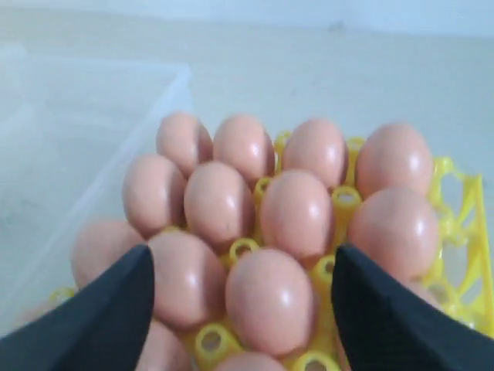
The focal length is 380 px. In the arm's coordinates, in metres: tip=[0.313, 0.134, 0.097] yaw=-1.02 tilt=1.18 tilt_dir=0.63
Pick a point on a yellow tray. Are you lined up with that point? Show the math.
Yellow tray: pixel (461, 232)
Going straight down, the gripper lands at: (269, 355)
Gap right in the picture ≈ 0.112 m
Gap up in the picture ≈ 0.071 m
Picture right, in the arm's axes = (cos(yaw), sin(yaw)) = (cos(-1.02), sin(-1.02)) = (0.523, -0.852)
Picture up, in the arm's axes = (-sin(yaw), cos(yaw)) = (0.852, 0.523)
Move = gap right × picture right + gap up × picture up = 0.112 × (0.523, -0.852) + 0.071 × (0.852, 0.523) = (0.119, -0.058) m
New position = tip + move = (0.313, 0.134) + (0.119, -0.058) = (0.432, 0.076) m
Distance to move = √(0.119² + (-0.058)²) = 0.132 m
Lined up (within 0.02 m)? 0.132 ≥ 0.02, so no
